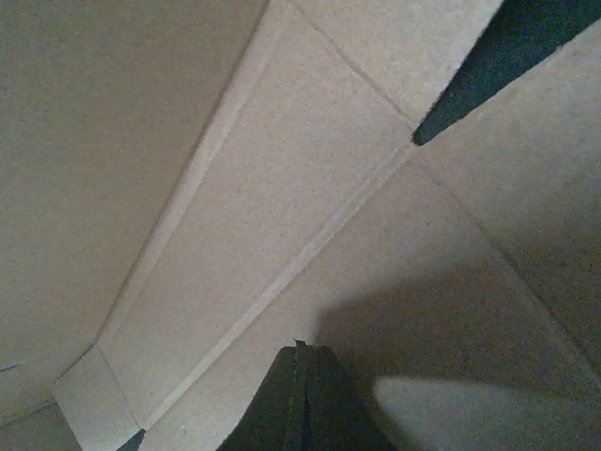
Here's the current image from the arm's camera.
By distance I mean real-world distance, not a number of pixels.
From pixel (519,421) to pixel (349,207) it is 5.5 cm.
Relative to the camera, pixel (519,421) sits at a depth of 7.5 cm.
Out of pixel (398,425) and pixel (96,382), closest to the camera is pixel (398,425).
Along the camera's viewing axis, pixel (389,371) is 9.2 cm out.
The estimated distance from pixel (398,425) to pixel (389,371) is 1.3 cm.
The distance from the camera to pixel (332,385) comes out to 7.8 cm.
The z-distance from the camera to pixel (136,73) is 9.3 cm.
